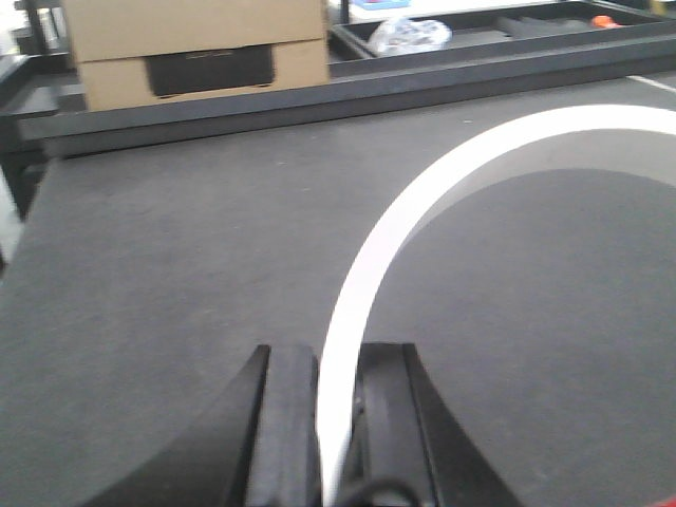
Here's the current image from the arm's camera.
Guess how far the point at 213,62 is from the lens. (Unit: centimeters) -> 96.9 cm
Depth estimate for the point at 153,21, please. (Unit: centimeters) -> 91.3 cm
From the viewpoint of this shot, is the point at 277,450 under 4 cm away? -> no
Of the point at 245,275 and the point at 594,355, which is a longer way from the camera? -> the point at 245,275
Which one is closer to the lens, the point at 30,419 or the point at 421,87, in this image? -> the point at 30,419
